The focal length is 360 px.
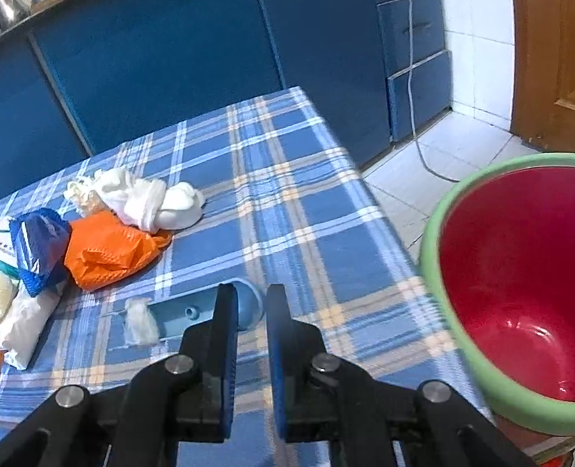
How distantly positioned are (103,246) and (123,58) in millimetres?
497

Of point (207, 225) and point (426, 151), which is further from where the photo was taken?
point (426, 151)

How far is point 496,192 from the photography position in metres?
0.295

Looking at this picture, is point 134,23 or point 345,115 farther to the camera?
point 345,115

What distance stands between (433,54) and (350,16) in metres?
0.466

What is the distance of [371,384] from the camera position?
72 millimetres

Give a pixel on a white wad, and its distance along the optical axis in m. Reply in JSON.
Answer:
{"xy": [141, 321], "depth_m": 0.135}

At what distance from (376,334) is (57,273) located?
0.735ft

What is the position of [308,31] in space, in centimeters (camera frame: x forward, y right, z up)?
(77.3, 6.1, 49.1)

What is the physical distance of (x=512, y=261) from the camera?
0.349 metres

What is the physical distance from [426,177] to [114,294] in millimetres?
1054

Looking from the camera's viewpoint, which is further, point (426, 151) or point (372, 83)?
point (426, 151)

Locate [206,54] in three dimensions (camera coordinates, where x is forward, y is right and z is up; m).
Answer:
(0.659, -0.164, 0.371)

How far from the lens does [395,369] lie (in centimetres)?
16.3

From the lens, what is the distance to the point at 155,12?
54.9 cm

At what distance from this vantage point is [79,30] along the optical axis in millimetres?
483

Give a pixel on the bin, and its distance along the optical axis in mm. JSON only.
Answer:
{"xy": [431, 237], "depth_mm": 249}

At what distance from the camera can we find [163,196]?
270mm

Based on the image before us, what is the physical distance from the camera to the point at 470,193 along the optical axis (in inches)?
11.21
